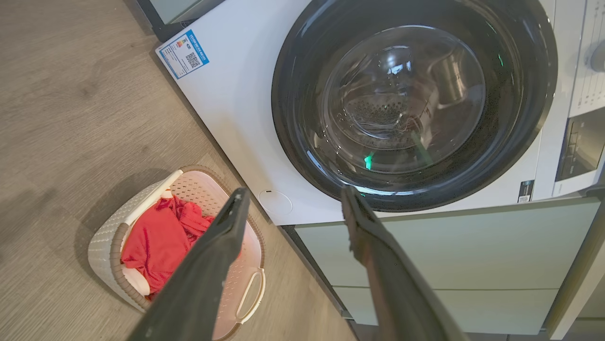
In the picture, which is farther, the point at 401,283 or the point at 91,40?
the point at 91,40

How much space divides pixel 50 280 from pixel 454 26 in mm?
705

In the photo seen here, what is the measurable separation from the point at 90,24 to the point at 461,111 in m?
0.727

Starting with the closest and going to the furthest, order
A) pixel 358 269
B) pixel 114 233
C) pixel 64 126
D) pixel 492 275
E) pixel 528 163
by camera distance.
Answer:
pixel 114 233, pixel 64 126, pixel 528 163, pixel 492 275, pixel 358 269

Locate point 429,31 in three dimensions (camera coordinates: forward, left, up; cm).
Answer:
(35.6, -20.2, 20.7)

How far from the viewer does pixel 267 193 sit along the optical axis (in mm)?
702

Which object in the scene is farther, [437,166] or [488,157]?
[437,166]

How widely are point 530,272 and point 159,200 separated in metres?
0.967

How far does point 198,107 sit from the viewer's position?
580 millimetres

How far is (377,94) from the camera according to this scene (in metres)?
0.456

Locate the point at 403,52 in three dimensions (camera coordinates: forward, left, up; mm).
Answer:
(395, -176, 190)

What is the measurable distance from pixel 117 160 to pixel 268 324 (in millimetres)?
631

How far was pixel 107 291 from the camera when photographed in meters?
0.380

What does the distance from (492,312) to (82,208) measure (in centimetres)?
123.0

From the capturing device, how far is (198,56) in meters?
0.492

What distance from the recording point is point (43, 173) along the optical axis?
33.5 centimetres

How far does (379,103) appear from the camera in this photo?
466mm

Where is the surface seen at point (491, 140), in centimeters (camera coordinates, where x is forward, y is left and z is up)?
(40.1, -33.7, 3.9)

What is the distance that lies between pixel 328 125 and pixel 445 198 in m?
0.295

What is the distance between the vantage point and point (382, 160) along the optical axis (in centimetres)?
52.7

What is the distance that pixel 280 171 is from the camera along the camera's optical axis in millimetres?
627

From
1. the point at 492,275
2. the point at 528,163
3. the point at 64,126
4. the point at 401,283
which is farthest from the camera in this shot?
the point at 492,275

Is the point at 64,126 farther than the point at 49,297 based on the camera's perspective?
Yes
